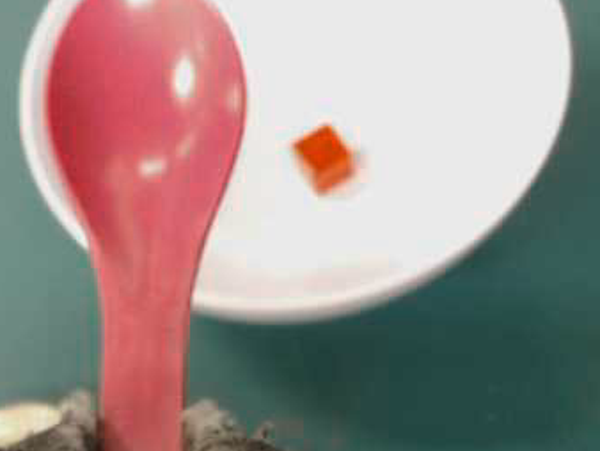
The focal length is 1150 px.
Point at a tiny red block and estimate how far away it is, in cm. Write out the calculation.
Pixel: (322, 155)
Edges: (310, 132), (342, 185)
Apparent span = √((342 - 310)² + (185 - 132)²) = 62 px
Real span ≈ 2.0 cm
Depth = focal length · real span / apparent span = 1150 · 2.0 / 62 = 37.1 cm
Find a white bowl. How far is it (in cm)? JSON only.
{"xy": [446, 189], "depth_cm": 35.8}
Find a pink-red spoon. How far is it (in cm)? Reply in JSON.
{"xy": [141, 169], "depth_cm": 17.0}
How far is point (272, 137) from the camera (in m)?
0.395
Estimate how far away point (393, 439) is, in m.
0.357
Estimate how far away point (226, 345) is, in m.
0.379
